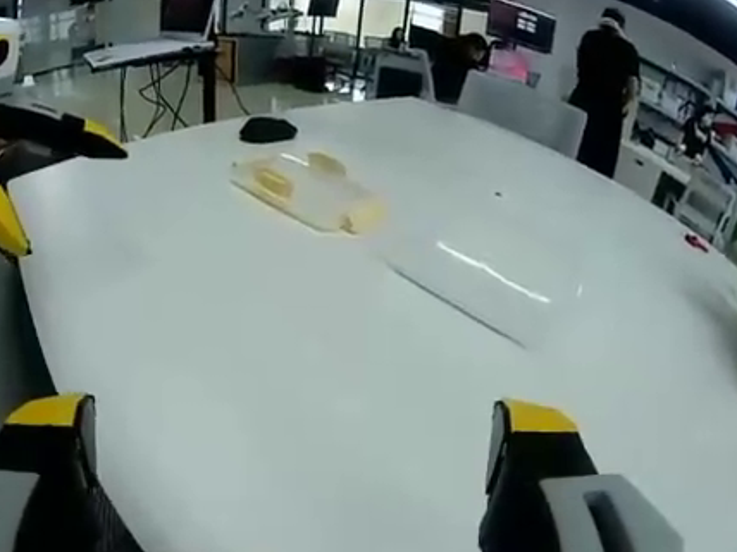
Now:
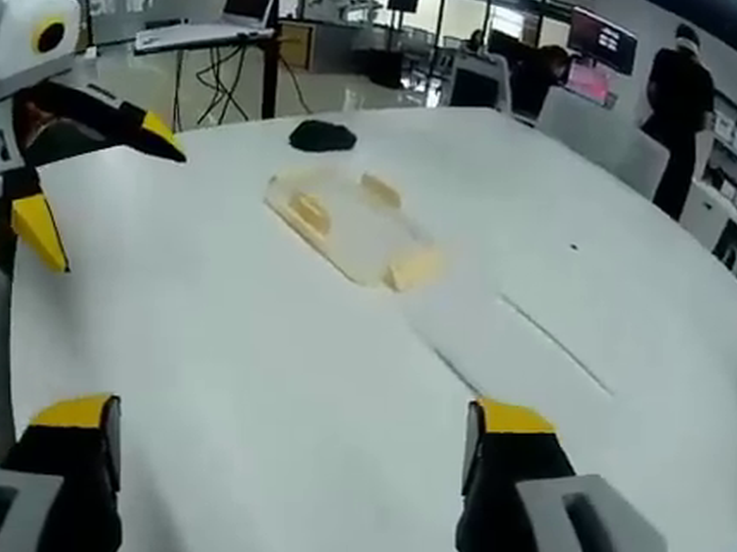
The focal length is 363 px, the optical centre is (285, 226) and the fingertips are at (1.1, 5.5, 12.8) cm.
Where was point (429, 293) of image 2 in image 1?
[381, 235]
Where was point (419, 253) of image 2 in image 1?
[368, 207]
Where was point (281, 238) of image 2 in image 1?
[248, 207]
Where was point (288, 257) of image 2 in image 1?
[255, 222]
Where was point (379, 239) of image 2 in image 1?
[334, 198]
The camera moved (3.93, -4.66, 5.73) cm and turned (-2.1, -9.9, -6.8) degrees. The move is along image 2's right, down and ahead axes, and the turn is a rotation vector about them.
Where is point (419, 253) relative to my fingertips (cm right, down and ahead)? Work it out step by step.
Match in image 1: (368, 207)
Lens distortion: small
With the camera's turn undone = (368, 207) rotated by (2.1, 9.9, 6.8) degrees = (440, 207)
Shift in y = 207 - 253 = -46 px
Pixels from centre = 207 - 226 = -19 px
Depth = (focal length * move down - pixels from centre * move ahead) / shift = (363 * (-4.66) - (-19) * 5.73) / (-46) = (-1691.58 - (-108.87)) / (-46) = -1582.71 / (-46) = 34.4 cm
Right of the camera ≈ 13.3 cm
Down from the camera ≈ 2.7 cm
From the fingertips = (right, down, depth) - fingertips = (13.3, 2.7, 34.4) - (1.1, 5.5, 12.8) = (12.2, -2.8, 21.6) cm
Between the fingers? no
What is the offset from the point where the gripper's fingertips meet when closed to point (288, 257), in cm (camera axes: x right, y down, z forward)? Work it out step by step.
Match in image 1: (255, 222)
Lens distortion: small
With the camera's turn undone = (255, 222) rotated by (2.1, 9.9, 6.8) degrees = (319, 209)
Shift in y = 209 - 257 = -48 px
Pixels from centre = 209 - 226 = -17 px
Depth = (focal length * move down - pixels from centre * move ahead) / shift = (363 * (-4.66) - (-17) * 5.73) / (-48) = (-1691.58 - (-97.41)) / (-48) = -1594.17 / (-48) = 33.2 cm
Right of the camera = (x - centre x) * depth / focal length = (288 - 285) * 33.2 / 363 = 0.3 cm
Down from the camera = (y - centre y) * depth / focal length = (257 - 226) * 33.2 / 363 = 2.8 cm
From the fingertips = (right, down, depth) - fingertips = (0.3, 2.8, 33.2) - (1.1, 5.5, 12.8) = (-0.8, -2.7, 20.4) cm
Between the fingers? no
